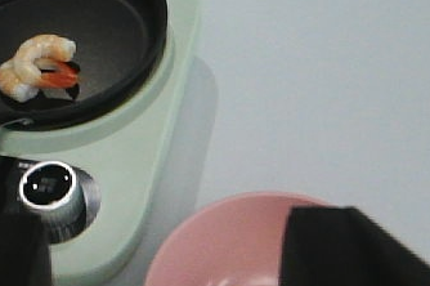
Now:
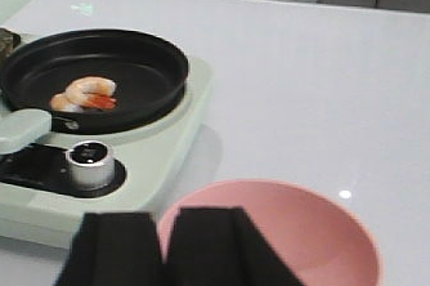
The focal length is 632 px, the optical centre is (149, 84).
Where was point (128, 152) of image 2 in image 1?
[99, 155]
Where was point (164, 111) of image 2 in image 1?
[141, 79]
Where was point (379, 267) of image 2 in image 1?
out of view
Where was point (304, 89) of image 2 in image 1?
out of view
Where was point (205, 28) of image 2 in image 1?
out of view
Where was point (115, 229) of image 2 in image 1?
on the gripper
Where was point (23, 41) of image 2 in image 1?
out of view
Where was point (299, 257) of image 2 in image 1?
out of view
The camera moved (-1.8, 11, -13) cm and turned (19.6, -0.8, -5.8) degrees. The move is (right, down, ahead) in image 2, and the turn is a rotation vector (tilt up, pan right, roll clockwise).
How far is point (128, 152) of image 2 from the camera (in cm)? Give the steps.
In image 1: (99, 155)
Lens distortion: small
With the camera's turn undone = (99, 155) rotated by (-19.6, 0.8, 5.8) degrees = (84, 386)
Disparity in y = 386 - 152 = 234 px
Pixels from centre = 386 - 84 = 302 px
Depth = (focal length * move down - pixels from centre * move ahead) / disparity = (632 * 11 - 302 * (-13)) / 234 = (6952 - (-3926)) / 234 = 10878 / 234 = 46.5 cm
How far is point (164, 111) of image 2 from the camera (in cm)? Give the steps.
In image 1: (141, 79)
Lens distortion: small
With the camera's turn undone = (141, 79) rotated by (-19.6, 0.8, 5.8) degrees = (139, 303)
Disparity in y = 303 - 111 = 192 px
Pixels from centre = 303 - 84 = 219 px
Depth = (focal length * move down - pixels from centre * move ahead) / disparity = (632 * 11 - 219 * (-13)) / 192 = (6952 - (-2847)) / 192 = 9799 / 192 = 51.0 cm
